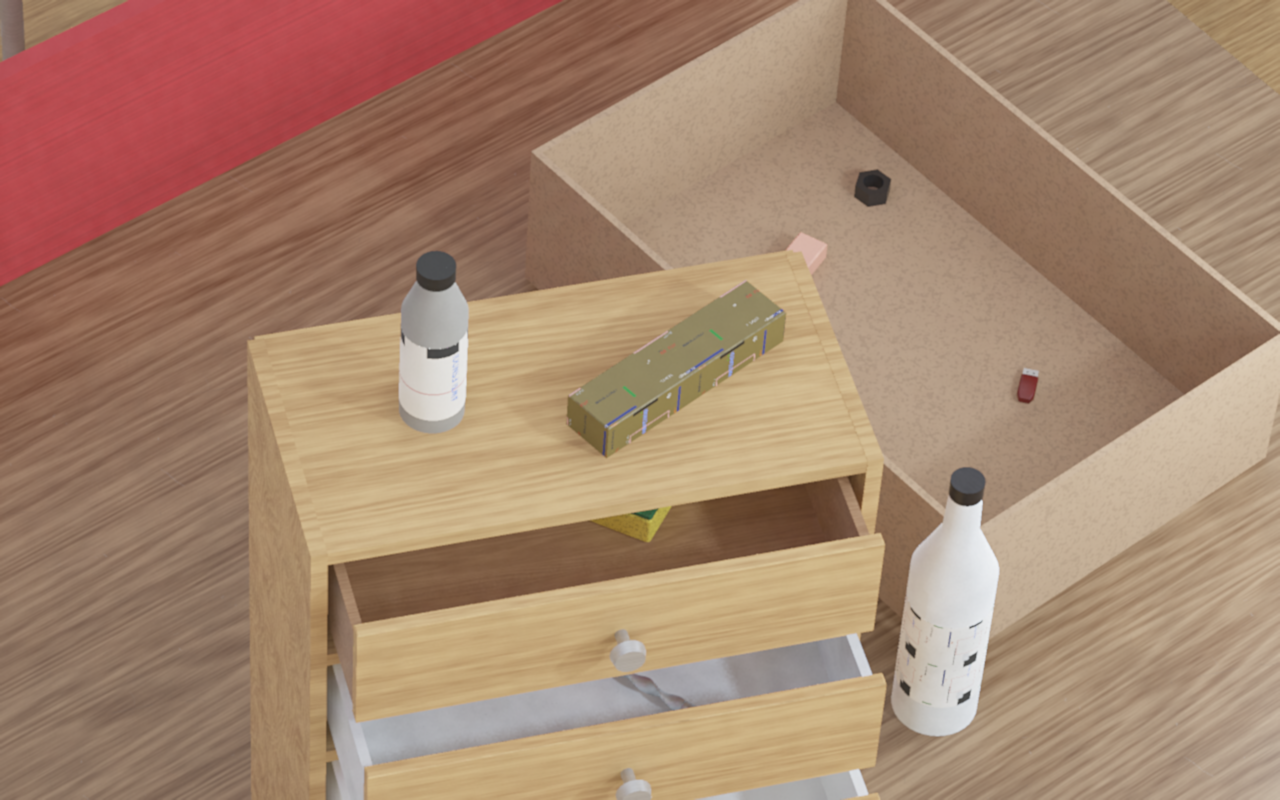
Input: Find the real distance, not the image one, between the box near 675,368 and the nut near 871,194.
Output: around 3.4 ft
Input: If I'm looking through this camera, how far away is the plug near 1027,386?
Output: around 15.5 ft
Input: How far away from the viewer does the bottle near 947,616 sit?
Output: around 14.2 ft
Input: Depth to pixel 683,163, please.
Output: around 15.9 ft
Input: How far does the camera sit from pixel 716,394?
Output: around 12.7 ft
